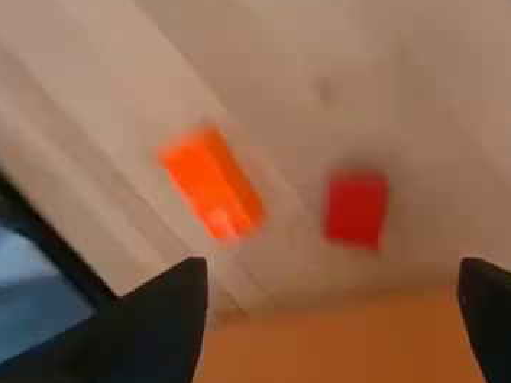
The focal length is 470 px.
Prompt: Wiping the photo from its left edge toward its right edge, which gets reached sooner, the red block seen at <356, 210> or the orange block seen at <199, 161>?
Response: The orange block

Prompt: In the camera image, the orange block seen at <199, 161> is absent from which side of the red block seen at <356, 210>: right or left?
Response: Right

